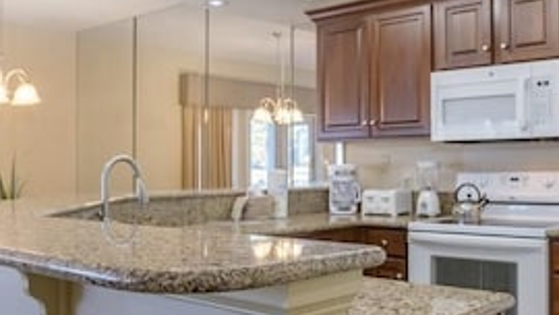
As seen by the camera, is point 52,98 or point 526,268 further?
point 52,98

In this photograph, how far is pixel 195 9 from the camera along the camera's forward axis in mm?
5180

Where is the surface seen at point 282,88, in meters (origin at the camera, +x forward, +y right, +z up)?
(5.35, 0.04, 0.55)

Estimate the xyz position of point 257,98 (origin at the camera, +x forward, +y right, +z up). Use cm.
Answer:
(540, -16, 47)

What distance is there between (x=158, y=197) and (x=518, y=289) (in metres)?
1.71

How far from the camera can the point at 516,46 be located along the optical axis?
3418 mm

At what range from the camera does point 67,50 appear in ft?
21.0

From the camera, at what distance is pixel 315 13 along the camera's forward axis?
14.2ft

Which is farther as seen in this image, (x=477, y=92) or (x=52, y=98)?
(x=52, y=98)

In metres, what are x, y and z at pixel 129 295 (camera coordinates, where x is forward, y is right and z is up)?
(1.15, -0.25, -0.24)

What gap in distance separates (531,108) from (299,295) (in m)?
2.78

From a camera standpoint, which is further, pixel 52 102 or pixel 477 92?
pixel 52 102

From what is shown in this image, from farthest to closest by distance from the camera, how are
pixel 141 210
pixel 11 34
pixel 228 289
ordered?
pixel 11 34 > pixel 141 210 > pixel 228 289

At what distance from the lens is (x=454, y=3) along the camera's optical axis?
12.0ft

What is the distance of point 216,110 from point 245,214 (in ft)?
6.40

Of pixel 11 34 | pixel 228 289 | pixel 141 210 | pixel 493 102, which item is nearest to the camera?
pixel 228 289

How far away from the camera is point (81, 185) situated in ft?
21.1

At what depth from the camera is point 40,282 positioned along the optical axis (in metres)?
1.27

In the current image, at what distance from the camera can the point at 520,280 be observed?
2990 mm

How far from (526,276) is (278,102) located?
110 inches

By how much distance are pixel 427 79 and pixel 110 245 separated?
301 cm

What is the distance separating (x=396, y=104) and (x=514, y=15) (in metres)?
0.85

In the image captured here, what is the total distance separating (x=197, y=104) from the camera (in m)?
5.49
